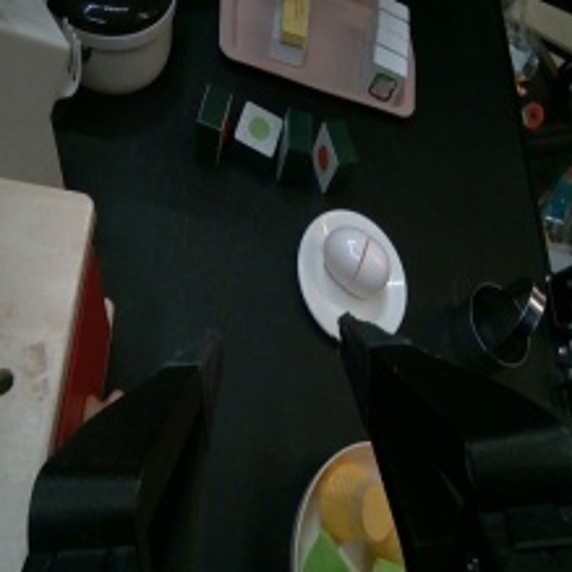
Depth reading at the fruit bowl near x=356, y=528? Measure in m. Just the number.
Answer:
0.249
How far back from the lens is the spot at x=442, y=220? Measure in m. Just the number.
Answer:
0.416
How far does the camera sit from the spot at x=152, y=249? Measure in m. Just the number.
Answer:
0.328
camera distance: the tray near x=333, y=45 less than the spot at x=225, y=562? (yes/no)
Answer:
no
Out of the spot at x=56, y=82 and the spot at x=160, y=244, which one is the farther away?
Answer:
spot at x=160, y=244
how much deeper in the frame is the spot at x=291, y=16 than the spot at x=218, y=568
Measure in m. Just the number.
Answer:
0.158
